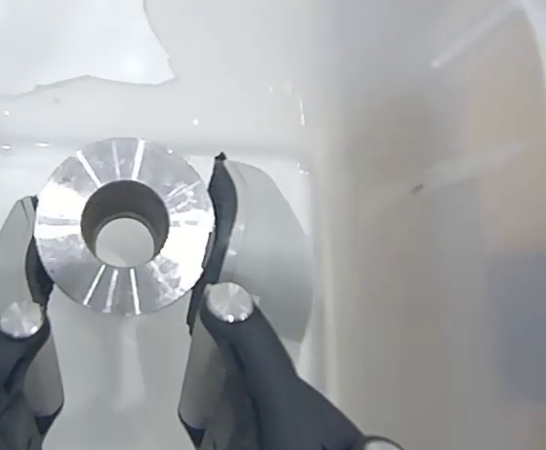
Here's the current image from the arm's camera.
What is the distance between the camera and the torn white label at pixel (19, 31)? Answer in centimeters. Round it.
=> roughly 9 cm
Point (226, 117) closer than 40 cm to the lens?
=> yes
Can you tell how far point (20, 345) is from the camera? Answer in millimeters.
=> roughly 76 mm
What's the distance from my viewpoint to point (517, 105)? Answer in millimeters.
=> roughly 104 mm
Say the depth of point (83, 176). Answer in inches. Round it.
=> roughly 4 in
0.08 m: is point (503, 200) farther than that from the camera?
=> yes
